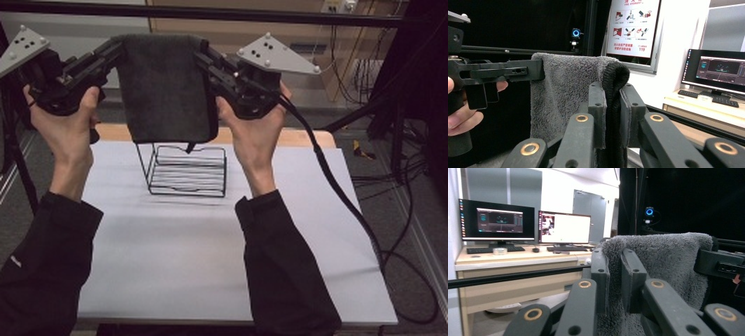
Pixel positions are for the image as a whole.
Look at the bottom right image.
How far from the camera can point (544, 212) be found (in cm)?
163.9

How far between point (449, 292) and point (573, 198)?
417.3cm

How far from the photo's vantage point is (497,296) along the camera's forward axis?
48.58 inches

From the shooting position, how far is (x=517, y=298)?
1.330 meters

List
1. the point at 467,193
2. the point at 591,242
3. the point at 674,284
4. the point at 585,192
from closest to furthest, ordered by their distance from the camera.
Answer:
the point at 674,284
the point at 467,193
the point at 591,242
the point at 585,192

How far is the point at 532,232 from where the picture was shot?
1.638 metres

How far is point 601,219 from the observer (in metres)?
5.480

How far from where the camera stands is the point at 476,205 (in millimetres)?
1332

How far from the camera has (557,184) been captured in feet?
13.992

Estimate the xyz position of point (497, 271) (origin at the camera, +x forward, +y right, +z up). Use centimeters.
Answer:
(115.6, -76.1, -14.7)

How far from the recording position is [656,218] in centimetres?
143.0

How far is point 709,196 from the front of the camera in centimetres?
106.5

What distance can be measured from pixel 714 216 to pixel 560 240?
1.463 metres

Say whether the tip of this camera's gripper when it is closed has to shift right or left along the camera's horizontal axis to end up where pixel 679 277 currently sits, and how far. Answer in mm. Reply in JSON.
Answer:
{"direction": "right", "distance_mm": 83}

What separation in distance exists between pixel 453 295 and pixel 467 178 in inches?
44.16

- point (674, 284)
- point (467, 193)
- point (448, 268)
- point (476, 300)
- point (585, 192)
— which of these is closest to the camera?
point (674, 284)

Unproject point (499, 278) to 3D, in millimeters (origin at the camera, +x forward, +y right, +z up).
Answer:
(903, -582, -161)

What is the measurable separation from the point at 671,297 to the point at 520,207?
5.704 ft

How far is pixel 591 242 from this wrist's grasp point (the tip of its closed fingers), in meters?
2.100

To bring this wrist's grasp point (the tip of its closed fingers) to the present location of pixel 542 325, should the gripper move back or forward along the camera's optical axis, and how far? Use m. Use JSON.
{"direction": "back", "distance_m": 0.064}

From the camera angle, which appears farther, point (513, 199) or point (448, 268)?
point (513, 199)

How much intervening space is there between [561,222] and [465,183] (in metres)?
0.970

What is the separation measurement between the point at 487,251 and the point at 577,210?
385.4 centimetres

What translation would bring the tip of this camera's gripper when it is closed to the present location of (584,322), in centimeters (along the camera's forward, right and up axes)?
(-6.6, -1.3, -1.5)

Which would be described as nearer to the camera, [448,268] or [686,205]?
[448,268]

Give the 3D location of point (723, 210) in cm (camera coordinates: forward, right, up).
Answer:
(100.8, 84.9, 27.5)

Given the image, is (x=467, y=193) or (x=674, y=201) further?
(x=467, y=193)
